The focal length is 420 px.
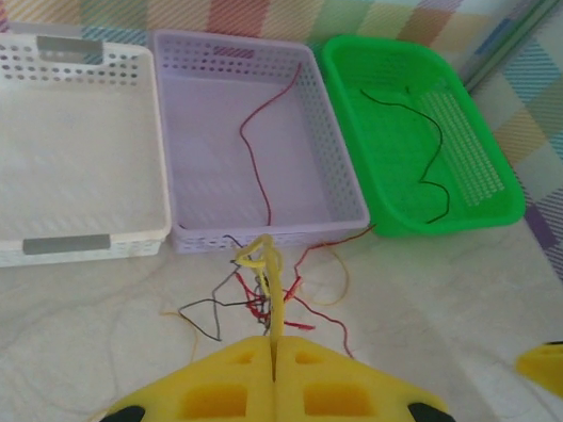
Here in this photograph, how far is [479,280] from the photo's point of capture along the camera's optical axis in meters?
0.669

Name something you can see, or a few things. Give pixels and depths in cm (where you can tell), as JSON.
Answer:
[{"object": "green basket", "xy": [496, 211], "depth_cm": 66.5}, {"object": "red cable", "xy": [252, 147]}, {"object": "yellow cable", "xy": [272, 282]}, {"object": "knot", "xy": [253, 294], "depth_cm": 53.5}]

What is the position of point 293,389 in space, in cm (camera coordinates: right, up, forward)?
(0.2, -2.9, 6.9)

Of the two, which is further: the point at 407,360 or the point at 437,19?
the point at 437,19

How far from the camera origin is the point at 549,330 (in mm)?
666

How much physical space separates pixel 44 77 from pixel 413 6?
0.591 m

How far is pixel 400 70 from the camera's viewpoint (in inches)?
31.26

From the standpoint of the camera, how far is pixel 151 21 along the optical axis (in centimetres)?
58.8

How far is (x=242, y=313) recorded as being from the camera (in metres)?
0.519

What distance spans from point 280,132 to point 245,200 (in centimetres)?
15.0

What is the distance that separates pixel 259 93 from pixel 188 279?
13.88 inches

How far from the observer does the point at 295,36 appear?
2.251ft

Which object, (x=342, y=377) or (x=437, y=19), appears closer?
(x=342, y=377)

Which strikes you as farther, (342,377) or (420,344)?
(420,344)

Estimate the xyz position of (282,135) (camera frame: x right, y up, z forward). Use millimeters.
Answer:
(1, 122, 678)

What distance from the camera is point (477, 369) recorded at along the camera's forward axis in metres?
0.590

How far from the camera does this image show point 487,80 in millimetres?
896

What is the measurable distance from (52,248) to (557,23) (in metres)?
0.895
